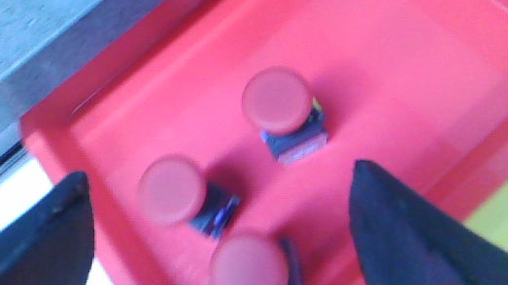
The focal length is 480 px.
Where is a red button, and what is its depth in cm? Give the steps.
Pixel: (278, 97)
Edge pixels: (250, 82), (306, 120)
Apparent size = sqrt((306 - 250)**2 + (120 - 82)**2) = 68 px
Actual size ~ 3.7 cm
Depth = focal length * actual size / apparent size = 480 * 3.7 / 68 = 26.1 cm
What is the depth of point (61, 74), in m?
0.320
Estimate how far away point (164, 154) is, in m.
0.343
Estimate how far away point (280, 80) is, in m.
0.259
